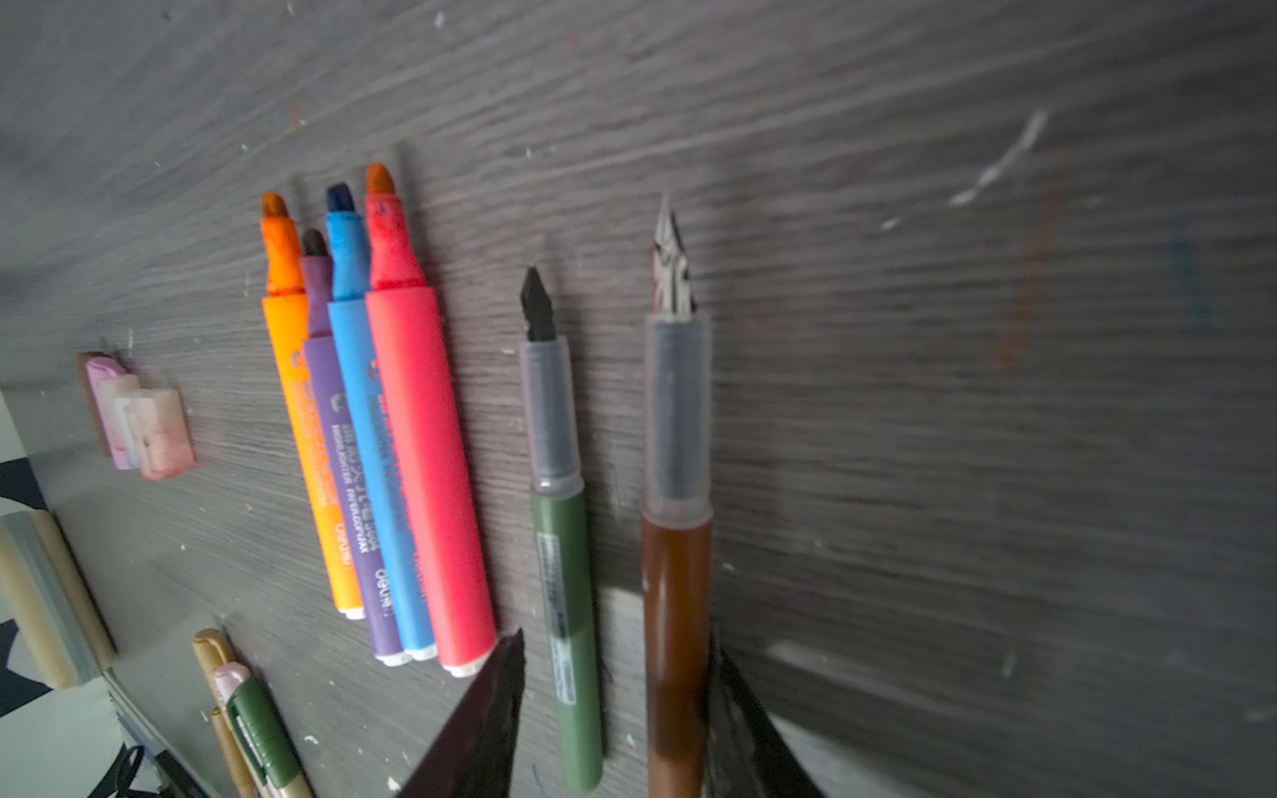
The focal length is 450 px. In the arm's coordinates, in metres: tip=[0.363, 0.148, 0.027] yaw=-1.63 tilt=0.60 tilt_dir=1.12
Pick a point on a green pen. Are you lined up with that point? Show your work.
Green pen: at (563, 574)
Spot straight below the gripper: (635, 620)
Offset right in the picture ≈ -0.012 m
Offset up in the picture ≈ 0.013 m
Picture right, in the arm's axes = (cos(yaw), sin(yaw)) = (cos(-1.63), sin(-1.63)) = (-0.059, -0.998)
Picture up, in the arm's axes = (-sin(yaw), cos(yaw)) = (0.998, -0.059)
Move = offset right * picture right + offset up * picture up = -0.012 * (-0.059, -0.998) + 0.013 * (0.998, -0.059) = (0.014, 0.011) m
New position = tip + move = (0.363, 0.148) + (0.014, 0.011) = (0.377, 0.159) m
Distance to move = sqrt(0.014^2 + 0.011^2) = 0.018 m
Lined up (within 0.02 m)? 0.018 < 0.02, so yes
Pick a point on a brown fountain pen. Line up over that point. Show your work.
Brown fountain pen: at (677, 587)
Spot straight below the gripper: (635, 620)
Offset right in the picture ≈ 0.017 m
Offset up in the picture ≈ 0.024 m
Picture right, in the arm's axes = (cos(yaw), sin(yaw)) = (cos(-1.63), sin(-1.63)) = (-0.059, -0.998)
Picture up, in the arm's axes = (-sin(yaw), cos(yaw)) = (0.998, -0.059)
Move = offset right * picture right + offset up * picture up = 0.017 * (-0.059, -0.998) + 0.024 * (0.998, -0.059) = (0.023, -0.018) m
New position = tip + move = (0.363, 0.148) + (0.023, -0.018) = (0.386, 0.130) m
Distance to move = sqrt(0.023^2 + (-0.018)^2) = 0.029 m
Lined up before moving (within 0.02 m)? 0.029 >= 0.02, so no
